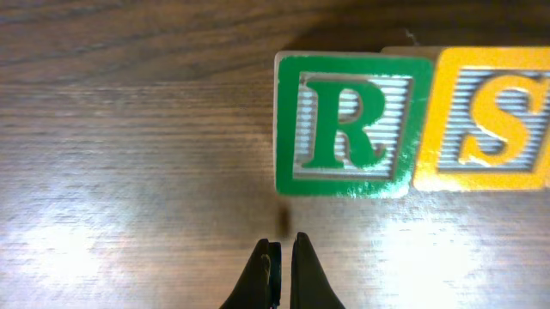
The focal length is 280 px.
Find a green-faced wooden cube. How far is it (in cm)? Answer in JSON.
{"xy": [352, 95], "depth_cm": 5.6}
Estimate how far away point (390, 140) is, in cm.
5.9
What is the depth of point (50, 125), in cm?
8.7
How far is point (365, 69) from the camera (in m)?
0.05
